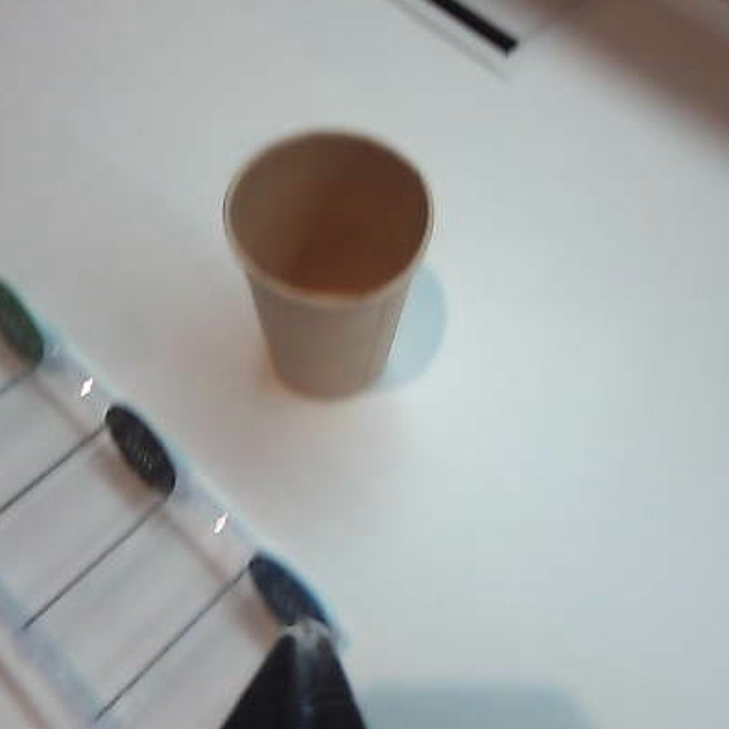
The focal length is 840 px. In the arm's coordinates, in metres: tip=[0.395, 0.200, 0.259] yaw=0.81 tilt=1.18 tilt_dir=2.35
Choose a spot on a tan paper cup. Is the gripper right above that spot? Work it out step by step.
Tan paper cup: pixel (329, 216)
Where the gripper would land: below the image
Gap right in the image ≈ -0.005 m
Gap up in the image ≈ 0.207 m
Image right, in the arm's axes = (cos(yaw), sin(yaw)) = (cos(0.81), sin(0.81)) = (0.689, 0.724)
Image up, in the arm's axes = (-sin(yaw), cos(yaw)) = (-0.724, 0.689)
Move = gap right × image right + gap up × image up = -0.005 × (0.689, 0.724) + 0.207 × (-0.724, 0.689) = (-0.153, 0.139) m
Target = tip + move = (0.395, 0.200) + (-0.153, 0.139) = (0.242, 0.339) m
Distance to move = √((-0.153)² + 0.139²) = 0.207 m
Lined up (within 0.02 m)? 0.207 ≥ 0.02, so no
